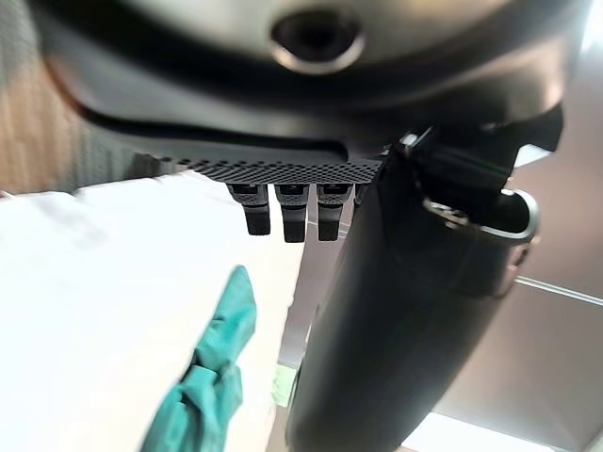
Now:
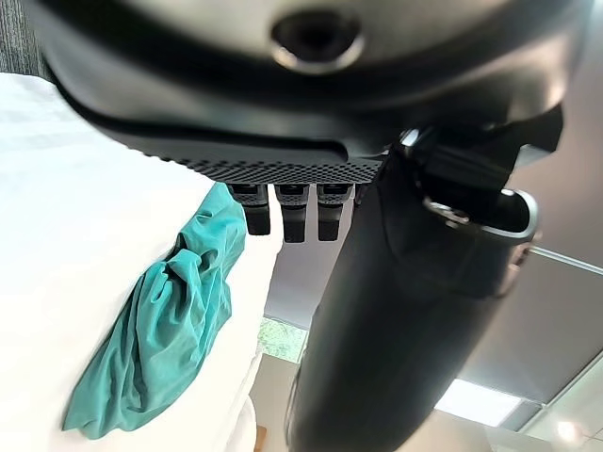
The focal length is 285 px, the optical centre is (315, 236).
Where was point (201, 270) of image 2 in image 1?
[217, 386]
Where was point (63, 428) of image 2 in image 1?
out of view
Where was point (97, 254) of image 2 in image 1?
[119, 416]
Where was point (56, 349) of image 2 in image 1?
out of view
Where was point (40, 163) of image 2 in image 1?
[63, 324]
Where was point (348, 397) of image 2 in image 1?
on the gripper
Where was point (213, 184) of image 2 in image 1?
[227, 286]
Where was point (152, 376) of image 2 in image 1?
out of view
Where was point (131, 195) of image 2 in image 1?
[150, 336]
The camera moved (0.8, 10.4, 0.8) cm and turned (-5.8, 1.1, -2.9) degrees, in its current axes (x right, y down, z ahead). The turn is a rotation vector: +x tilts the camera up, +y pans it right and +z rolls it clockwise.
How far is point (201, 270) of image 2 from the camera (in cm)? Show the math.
Same point in image 1: (217, 386)
Lens distortion: small
Without the rotation = (217, 386) rotated by (5.8, -1.1, 2.9) degrees = (209, 347)
Disparity in y = 347 − 270 = 77 px
Pixels from centre = 347 − 236 = 111 px
Depth = (focal length × move down − pixels from centre × move ahead) / disparity = (285 × 10.4 − 111 × 0.8) / 77 = (2964 − 88.8) / 77 = 2875.2 / 77 = 37.3 cm
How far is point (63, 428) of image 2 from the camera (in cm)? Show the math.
Same point in image 1: out of view, so can't triangulate
Estimated depth ≈ 25.9 cm
